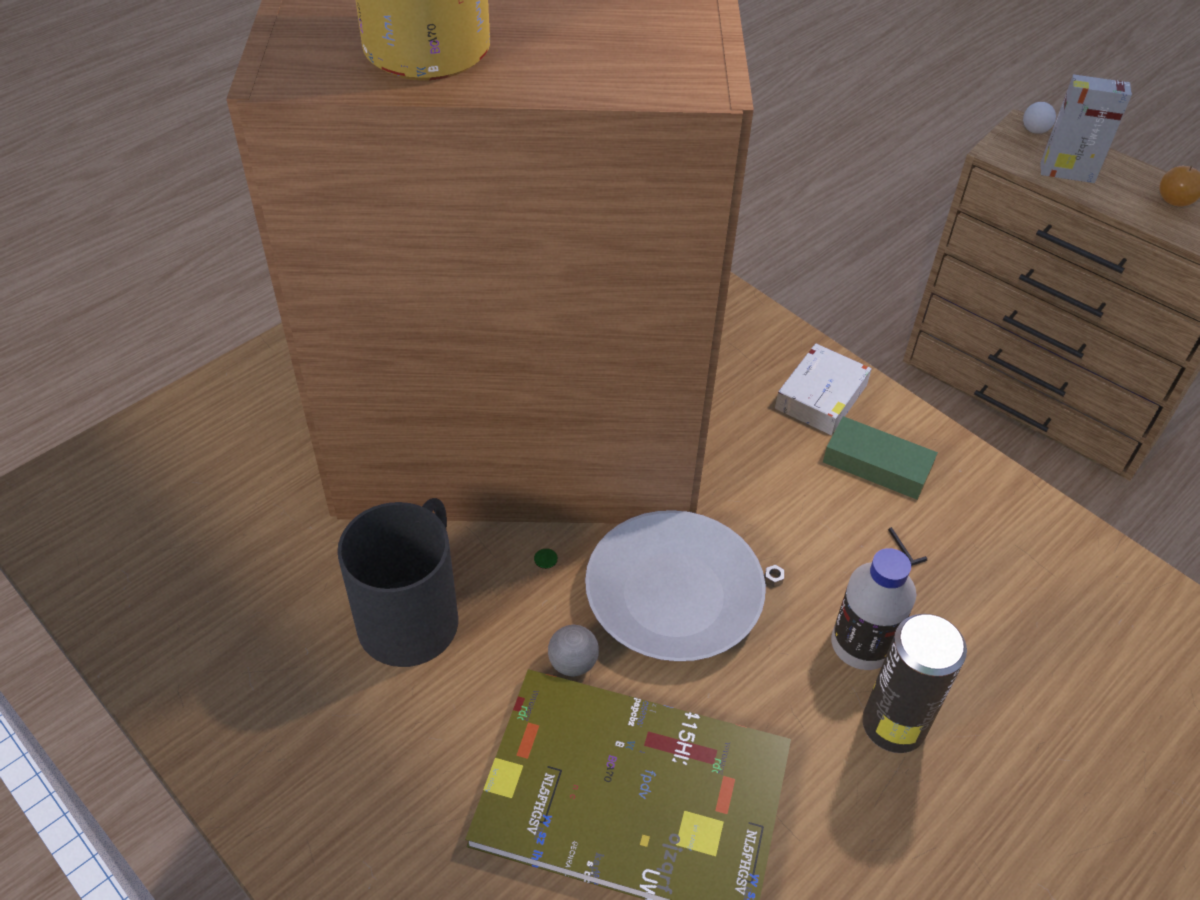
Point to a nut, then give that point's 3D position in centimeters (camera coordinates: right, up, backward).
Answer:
(774, 571), at (15.8, -11.0, -107.1)

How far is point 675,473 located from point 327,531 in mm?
326

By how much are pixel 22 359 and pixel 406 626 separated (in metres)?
1.92

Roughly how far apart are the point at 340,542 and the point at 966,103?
276.6cm

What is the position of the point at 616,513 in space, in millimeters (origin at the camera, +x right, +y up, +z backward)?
(15, -59, -1094)

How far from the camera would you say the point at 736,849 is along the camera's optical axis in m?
0.89

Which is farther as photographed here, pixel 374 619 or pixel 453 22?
pixel 374 619

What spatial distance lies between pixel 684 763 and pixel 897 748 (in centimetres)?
17.4

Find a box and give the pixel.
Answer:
(822, 388)

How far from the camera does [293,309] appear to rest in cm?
89.9

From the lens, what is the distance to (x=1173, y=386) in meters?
2.23

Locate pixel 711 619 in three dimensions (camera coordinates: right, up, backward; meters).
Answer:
(0.098, -0.149, -1.036)

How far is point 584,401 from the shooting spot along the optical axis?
978 millimetres

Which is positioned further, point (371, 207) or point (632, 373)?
point (632, 373)

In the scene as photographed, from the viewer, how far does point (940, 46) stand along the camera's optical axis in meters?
3.40

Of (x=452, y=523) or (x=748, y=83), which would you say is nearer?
(x=748, y=83)

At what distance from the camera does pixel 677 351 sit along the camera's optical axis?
3.062ft

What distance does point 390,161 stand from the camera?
31.33 inches

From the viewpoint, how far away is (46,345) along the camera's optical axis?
2.54 metres
